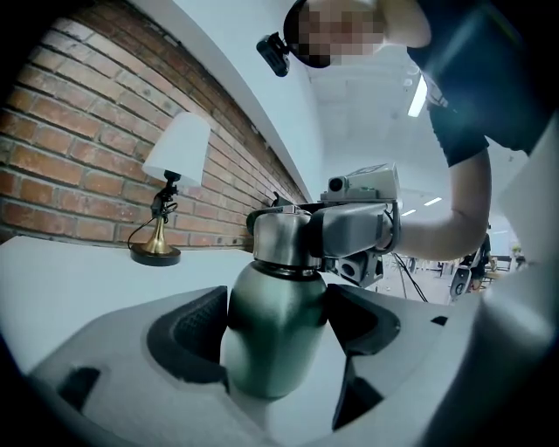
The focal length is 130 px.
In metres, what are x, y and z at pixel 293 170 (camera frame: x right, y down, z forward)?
(0.128, -0.461, 1.131)

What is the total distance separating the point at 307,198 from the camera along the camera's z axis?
192.7 cm

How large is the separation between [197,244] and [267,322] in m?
0.525

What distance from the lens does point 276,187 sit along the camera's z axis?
1.090 meters

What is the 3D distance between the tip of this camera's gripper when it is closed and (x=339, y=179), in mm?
138

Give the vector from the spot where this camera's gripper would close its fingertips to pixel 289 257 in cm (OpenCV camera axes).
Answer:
(-0.2, -3.1, -2.9)

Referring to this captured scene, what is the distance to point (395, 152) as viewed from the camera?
7.159 feet

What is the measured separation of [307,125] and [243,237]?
1.338 meters

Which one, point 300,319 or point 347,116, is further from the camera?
point 347,116

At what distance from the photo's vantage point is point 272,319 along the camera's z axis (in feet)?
0.235

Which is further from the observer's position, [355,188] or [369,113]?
[369,113]

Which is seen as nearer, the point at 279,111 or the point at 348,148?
the point at 279,111

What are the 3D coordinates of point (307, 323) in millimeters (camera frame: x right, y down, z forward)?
(18, 68, 75)

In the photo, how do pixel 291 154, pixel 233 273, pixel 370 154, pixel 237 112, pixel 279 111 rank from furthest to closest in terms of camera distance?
pixel 370 154, pixel 291 154, pixel 279 111, pixel 237 112, pixel 233 273

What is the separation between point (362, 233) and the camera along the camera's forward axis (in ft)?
0.244

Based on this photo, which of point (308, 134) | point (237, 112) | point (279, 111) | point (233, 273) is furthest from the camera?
point (308, 134)

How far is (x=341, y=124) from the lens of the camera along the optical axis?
2.225 m

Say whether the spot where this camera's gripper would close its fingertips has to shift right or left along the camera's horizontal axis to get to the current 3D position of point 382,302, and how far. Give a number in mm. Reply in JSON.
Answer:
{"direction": "right", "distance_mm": 49}

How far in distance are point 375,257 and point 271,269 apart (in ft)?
0.411

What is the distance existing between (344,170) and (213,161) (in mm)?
2901

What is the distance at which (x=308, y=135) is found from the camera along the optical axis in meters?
1.333

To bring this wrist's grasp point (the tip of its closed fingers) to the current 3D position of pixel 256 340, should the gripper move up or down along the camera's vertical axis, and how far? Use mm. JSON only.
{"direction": "down", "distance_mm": 27}

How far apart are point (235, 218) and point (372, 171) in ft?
2.134

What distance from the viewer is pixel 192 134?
0.255m

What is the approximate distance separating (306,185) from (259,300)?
1471mm

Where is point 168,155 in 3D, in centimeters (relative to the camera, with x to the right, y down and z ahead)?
(-24.0, -14.4, 21.7)

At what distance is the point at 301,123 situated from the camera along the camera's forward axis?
1.073 meters
